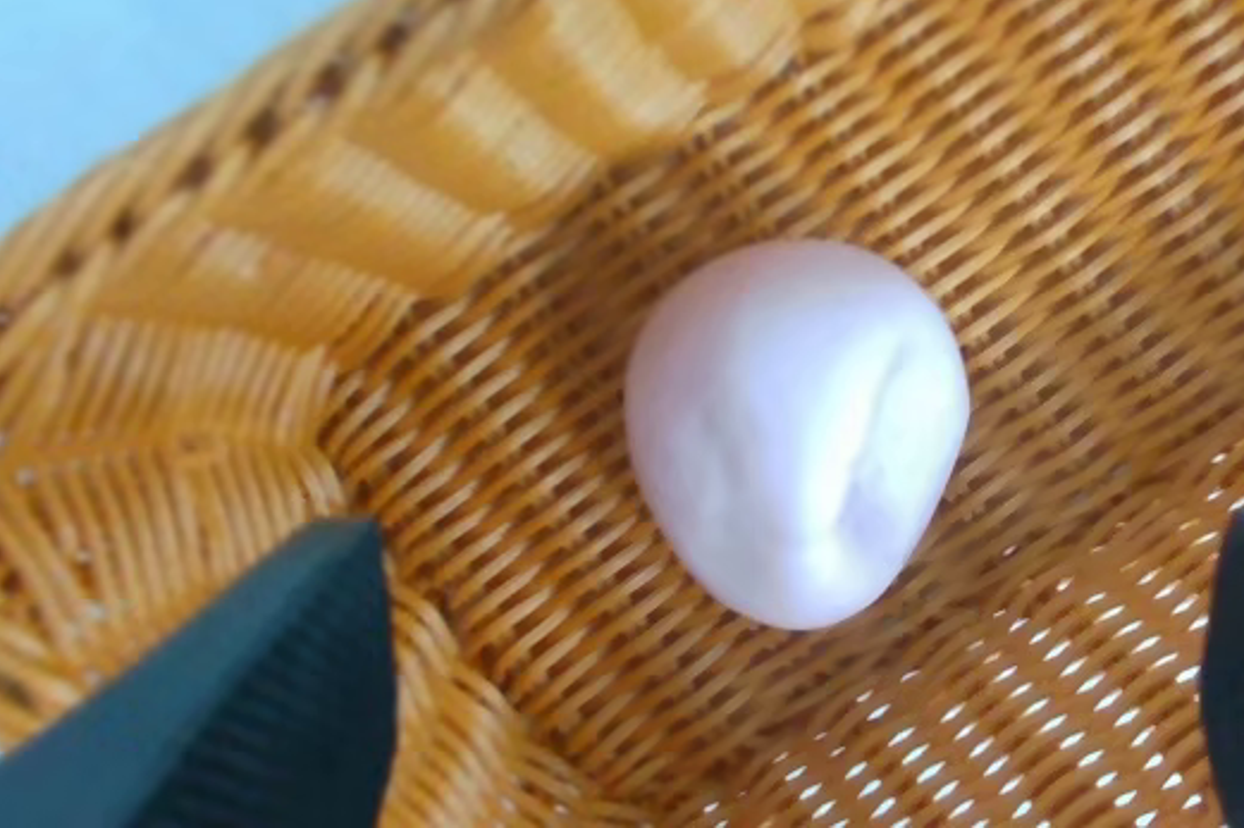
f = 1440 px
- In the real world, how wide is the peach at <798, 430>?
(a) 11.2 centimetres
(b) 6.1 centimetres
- b
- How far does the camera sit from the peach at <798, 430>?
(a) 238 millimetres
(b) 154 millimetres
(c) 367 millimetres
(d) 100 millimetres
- a
